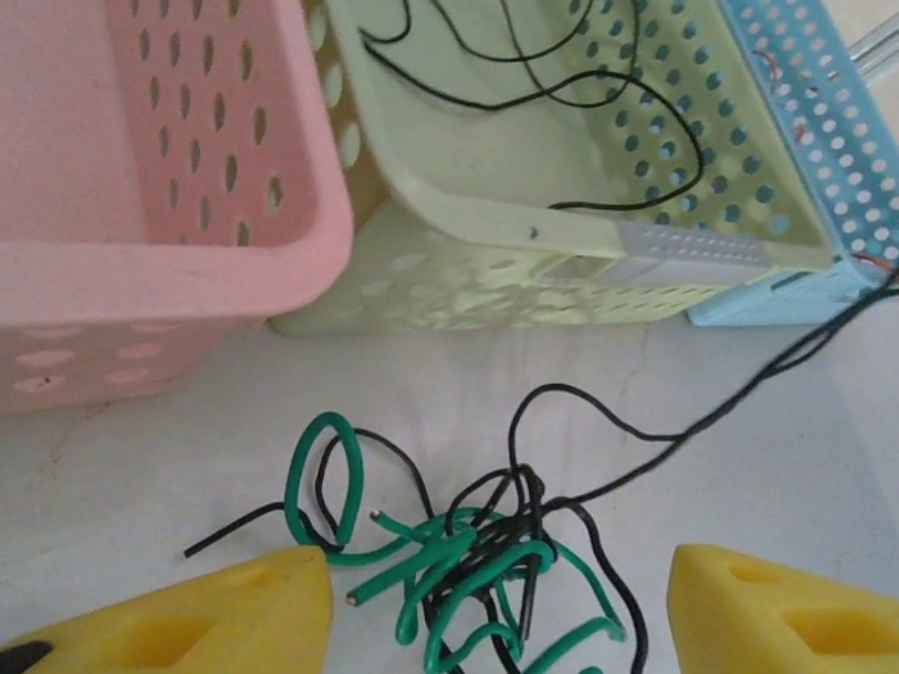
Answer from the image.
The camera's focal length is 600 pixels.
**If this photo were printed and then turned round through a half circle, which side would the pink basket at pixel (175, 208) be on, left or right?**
right

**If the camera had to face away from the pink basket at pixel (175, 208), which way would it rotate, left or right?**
right

